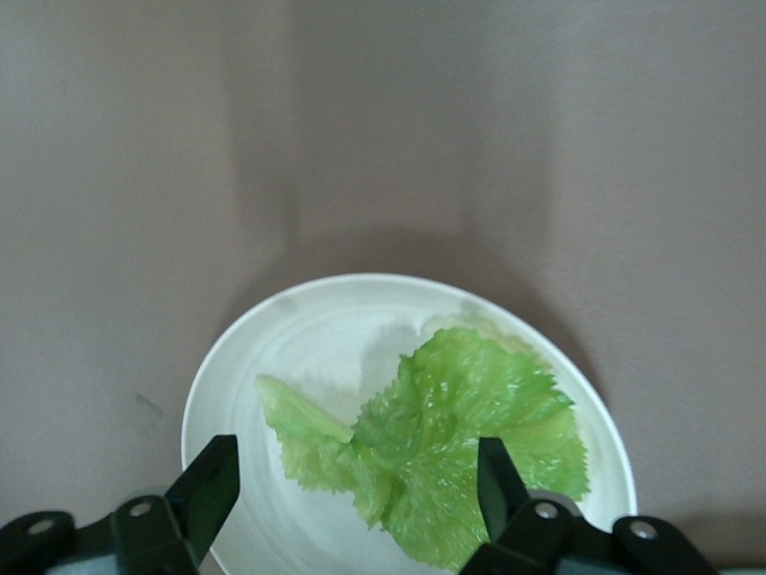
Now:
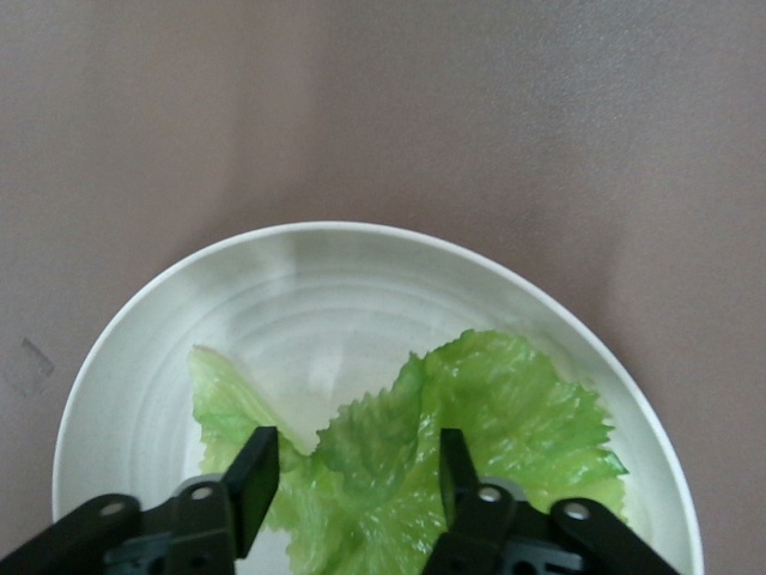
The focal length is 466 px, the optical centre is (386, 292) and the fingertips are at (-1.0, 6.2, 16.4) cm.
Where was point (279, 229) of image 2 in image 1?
[294, 290]
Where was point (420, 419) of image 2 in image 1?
[422, 397]
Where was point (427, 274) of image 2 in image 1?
[402, 295]
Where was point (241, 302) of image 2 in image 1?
[280, 339]
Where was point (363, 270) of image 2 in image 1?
[358, 301]
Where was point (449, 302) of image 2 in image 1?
[422, 309]
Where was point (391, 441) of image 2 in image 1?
[402, 418]
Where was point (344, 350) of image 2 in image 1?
[359, 357]
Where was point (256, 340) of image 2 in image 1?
[297, 363]
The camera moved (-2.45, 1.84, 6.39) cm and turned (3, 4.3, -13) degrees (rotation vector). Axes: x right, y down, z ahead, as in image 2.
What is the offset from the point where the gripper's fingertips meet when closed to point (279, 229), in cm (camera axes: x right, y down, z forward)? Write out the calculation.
In image 1: (294, 290)
Lens distortion: small
Without the rotation = (294, 290) rotated by (-3, -4.3, 13) degrees = (257, 289)
Disparity in y = 289 - 229 = 60 px
Pixels from centre = 289 - 292 = -3 px
Depth = (focal length * move down - pixels from centre * move ahead) / disparity = (466 * 1.84 - (-3) * 6.39) / 60 = (857.44 - (-19.17)) / 60 = 876.61 / 60 = 14.6 cm
Right of the camera = (x - centre x) * depth / focal length = (279 - 386) * 14.6 / 466 = -3.4 cm
Down from the camera = (y - centre y) * depth / focal length = (229 - 292) * 14.6 / 466 = -2.0 cm
Offset = (right, down, depth) - fingertips = (-3.4, -2.0, 14.6) - (-1.0, 6.2, 16.4) = (-2.4, -8.2, -1.8) cm
Between the fingers? no
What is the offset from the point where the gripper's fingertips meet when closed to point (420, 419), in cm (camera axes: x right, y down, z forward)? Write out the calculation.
In image 1: (422, 397)
Lens distortion: small
Without the rotation = (422, 397) rotated by (-3, -4.3, 13) degrees = (360, 424)
Disparity in x = 360 - 420 = -60 px
Pixels from centre = 360 - 386 = -26 px
Depth = (focal length * move right - pixels from centre * move ahead) / disparity = (466 * (-2.45) - (-26) * 6.39) / (-60) = (-1141.7 - (-166.14)) / (-60) = -975.56 / (-60) = 16.3 cm
Right of the camera = (x - centre x) * depth / focal length = (420 - 386) * 16.3 / 466 = 1.2 cm
Down from the camera = (y - centre y) * depth / focal length = (419 - 292) * 16.3 / 466 = 4.4 cm
Offset = (right, down, depth) - fingertips = (1.2, 4.4, 16.3) - (-1.0, 6.2, 16.4) = (2.2, -1.8, -0.1) cm
Between the fingers? maybe
